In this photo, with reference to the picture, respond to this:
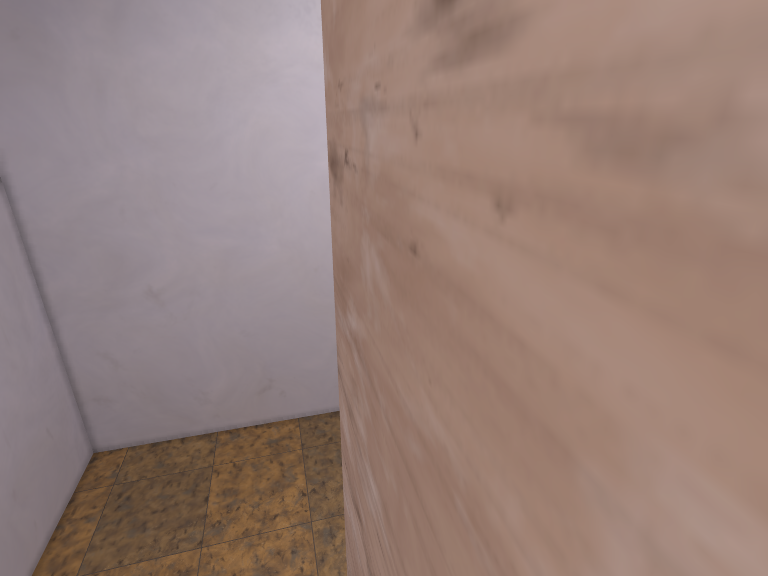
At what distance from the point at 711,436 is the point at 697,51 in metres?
0.041

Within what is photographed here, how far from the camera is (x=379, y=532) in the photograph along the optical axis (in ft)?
0.817

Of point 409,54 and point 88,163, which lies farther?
point 88,163

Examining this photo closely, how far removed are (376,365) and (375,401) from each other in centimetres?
2.4

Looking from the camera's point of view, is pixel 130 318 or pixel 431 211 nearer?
pixel 431 211

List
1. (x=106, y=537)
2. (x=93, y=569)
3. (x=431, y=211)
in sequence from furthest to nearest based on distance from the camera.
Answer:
1. (x=106, y=537)
2. (x=93, y=569)
3. (x=431, y=211)

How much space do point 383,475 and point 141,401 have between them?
2.303 metres

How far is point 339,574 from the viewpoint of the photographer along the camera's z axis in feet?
5.146

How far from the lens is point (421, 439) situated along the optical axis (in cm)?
14.9

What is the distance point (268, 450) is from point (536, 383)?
2.328 m

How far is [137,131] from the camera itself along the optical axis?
1.681 m

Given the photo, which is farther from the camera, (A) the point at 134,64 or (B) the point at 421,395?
(A) the point at 134,64

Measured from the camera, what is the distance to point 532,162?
72mm

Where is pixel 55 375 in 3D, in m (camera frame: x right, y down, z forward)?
(-1.480, 0.394, 1.859)

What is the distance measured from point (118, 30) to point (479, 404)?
2032mm

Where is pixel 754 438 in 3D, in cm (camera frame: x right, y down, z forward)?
(3.7, 1.5, 4.1)

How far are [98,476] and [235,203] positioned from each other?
1.481 meters

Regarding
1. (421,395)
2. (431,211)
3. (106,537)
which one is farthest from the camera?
(106,537)

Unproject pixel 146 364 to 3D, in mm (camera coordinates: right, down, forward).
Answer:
(-1175, 378, 2042)

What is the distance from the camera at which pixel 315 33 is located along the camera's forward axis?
1.722m

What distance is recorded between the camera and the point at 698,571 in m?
0.049

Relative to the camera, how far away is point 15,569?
4.851 ft

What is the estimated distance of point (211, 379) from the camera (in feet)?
7.097
